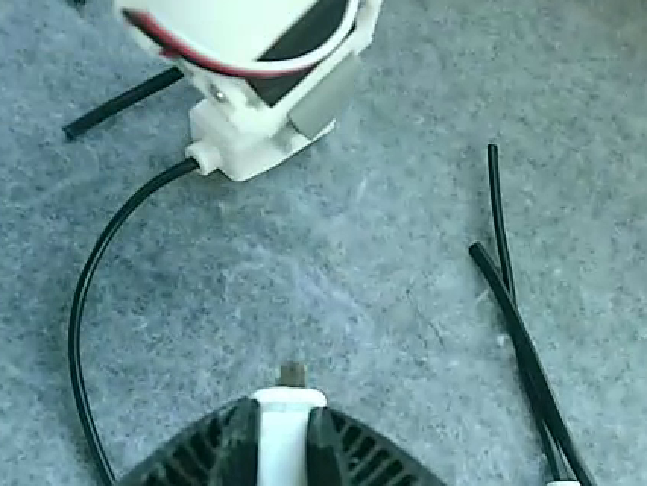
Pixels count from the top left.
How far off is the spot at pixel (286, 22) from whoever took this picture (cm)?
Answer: approx. 15.5cm
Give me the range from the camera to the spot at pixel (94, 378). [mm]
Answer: approx. 208mm
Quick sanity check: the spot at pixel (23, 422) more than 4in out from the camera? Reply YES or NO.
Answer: YES
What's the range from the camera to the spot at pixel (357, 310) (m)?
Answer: approx. 0.239m
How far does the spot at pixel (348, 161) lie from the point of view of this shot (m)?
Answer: approx. 0.265m
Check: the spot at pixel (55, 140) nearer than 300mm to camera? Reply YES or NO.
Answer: YES
